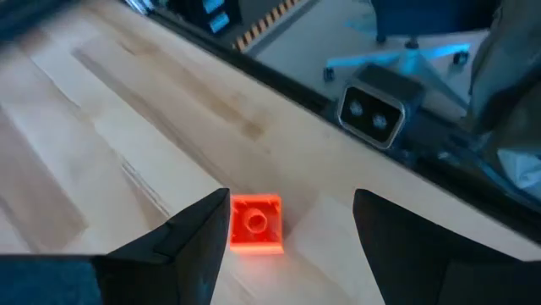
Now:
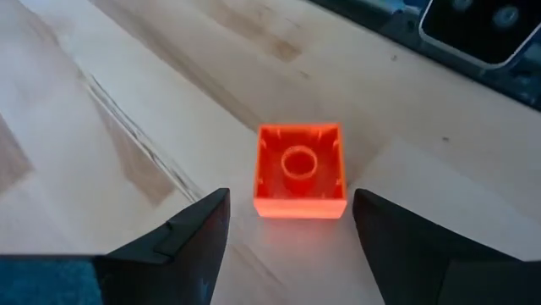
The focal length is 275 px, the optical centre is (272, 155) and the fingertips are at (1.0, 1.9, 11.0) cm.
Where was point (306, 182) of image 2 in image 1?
[260, 234]
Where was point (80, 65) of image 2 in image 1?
[111, 145]
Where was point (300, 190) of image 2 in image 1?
[258, 238]
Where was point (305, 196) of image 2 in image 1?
[261, 241]
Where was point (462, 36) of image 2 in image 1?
[363, 128]
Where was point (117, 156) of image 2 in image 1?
[145, 216]
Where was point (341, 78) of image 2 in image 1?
[291, 152]
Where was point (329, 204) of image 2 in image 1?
[275, 245]
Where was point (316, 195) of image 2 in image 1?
[268, 240]
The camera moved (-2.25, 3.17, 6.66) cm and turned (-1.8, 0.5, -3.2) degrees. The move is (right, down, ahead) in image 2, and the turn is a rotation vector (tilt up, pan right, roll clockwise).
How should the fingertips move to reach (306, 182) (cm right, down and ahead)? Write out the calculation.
Same point in image 1: (260, 234)
Lens distortion: small
Corrected for the turn = (260, 234) rotated by (1.8, -0.5, 3.2) degrees = (254, 224)
Parallax in x = 254 - 306 = -52 px
Pixels from centre = 254 - 272 = -18 px
Depth = (focal length * move right - pixels from centre * move ahead) / parallax = (275 * (-2.25) - (-18) * 6.66) / (-52) = (-618.75 - (-119.88)) / (-52) = -498.87 / (-52) = 9.6 cm
Right of the camera = (x - centre x) * depth / focal length = (306 - 272) * 9.6 / 275 = 1.2 cm
Down from the camera = (y - centre y) * depth / focal length = (182 - 155) * 9.6 / 275 = 0.9 cm
From the fingertips = (right, down, depth) - fingertips = (1.2, 0.9, 9.6) - (1.0, 1.9, 11.0) = (0.2, -1.0, -1.4) cm
If I closed now, would that point be between the fingertips? maybe
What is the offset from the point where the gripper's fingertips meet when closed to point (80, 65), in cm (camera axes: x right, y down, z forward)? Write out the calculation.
Same point in image 1: (111, 145)
Lens distortion: small
Corrected for the turn = (111, 145) rotated by (1.8, -0.5, 3.2) degrees = (108, 127)
Parallax in y = 127 - 65 = 62 px
Pixels from centre = 127 - 155 = -28 px
Depth = (focal length * move down - pixels from centre * move ahead) / parallax = (275 * 3.17 - (-28) * 6.66) / 62 = (871.75 - (-186.48)) / 62 = 1058.23 / 62 = 17.1 cm
Right of the camera ≈ -12.1 cm
Down from the camera ≈ -5.6 cm
From the fingertips = (right, down, depth) - fingertips = (-12.1, -5.6, 17.1) - (1.0, 1.9, 11.0) = (-13.1, -7.5, 6.1) cm
If I closed now, would that point be between the fingertips? no
